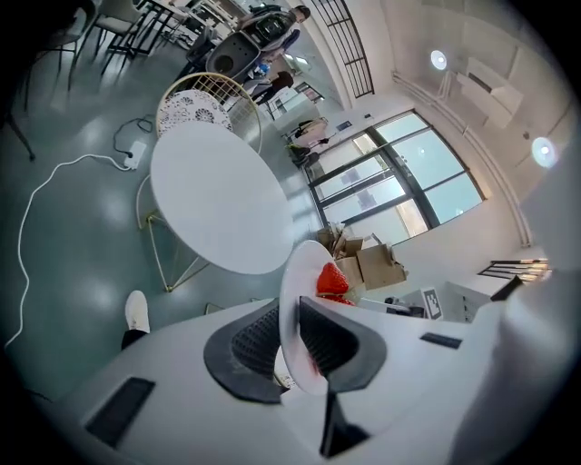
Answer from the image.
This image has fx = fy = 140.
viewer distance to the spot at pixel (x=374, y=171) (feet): 11.1
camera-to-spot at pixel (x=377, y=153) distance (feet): 11.0
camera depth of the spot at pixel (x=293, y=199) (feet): 9.8
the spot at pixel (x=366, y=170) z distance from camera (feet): 11.5
